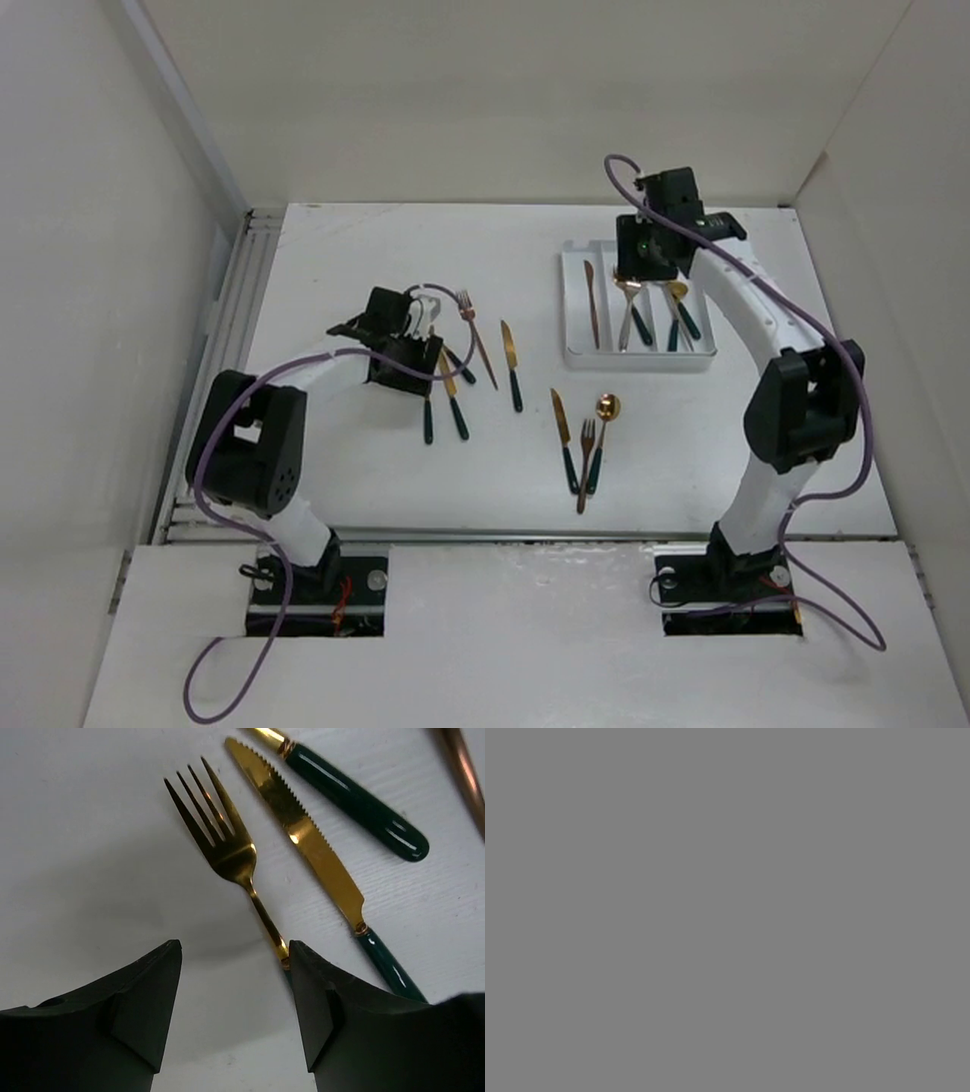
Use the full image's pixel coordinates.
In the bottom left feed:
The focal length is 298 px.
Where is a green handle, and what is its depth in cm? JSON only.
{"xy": [356, 804], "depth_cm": 13.5}
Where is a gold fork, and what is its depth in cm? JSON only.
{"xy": [228, 842], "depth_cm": 14.3}
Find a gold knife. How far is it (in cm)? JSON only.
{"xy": [303, 834], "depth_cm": 14.4}
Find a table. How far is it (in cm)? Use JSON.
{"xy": [235, 978], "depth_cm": 17.3}
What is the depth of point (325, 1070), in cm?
8.5
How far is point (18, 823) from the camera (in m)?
0.133
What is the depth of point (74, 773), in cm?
12.8
